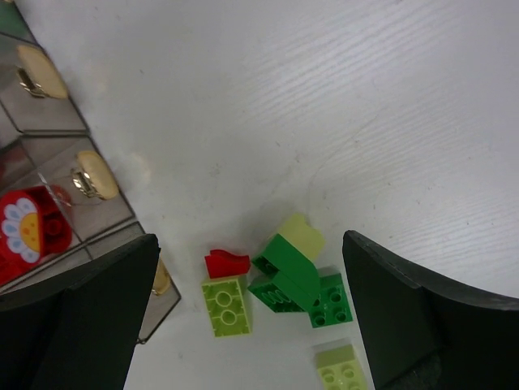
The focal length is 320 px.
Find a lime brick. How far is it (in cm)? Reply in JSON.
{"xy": [339, 370], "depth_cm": 25.4}
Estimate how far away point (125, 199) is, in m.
0.273
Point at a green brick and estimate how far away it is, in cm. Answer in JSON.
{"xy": [224, 292], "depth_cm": 25.2}
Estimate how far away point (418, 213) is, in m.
0.240
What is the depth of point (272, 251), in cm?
21.5
